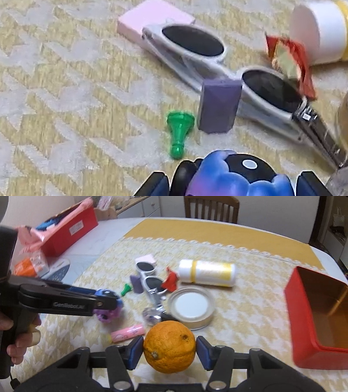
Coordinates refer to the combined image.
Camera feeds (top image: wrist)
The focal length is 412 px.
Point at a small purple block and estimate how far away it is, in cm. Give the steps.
Pixel: (219, 104)
Endpoints: (200, 103), (237, 107)
Apparent span = √((237 - 200)² + (107 - 103)²) = 37 px
True span ≈ 2.2 cm
Depth = focal length · true span / apparent span = 412 · 2.2 / 37 = 24.5 cm
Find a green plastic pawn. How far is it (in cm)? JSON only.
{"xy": [178, 135], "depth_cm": 23.1}
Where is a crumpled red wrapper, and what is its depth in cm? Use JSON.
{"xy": [289, 60], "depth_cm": 26.9}
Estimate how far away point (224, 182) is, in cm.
14.5
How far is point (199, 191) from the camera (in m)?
0.147
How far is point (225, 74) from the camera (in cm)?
24.6
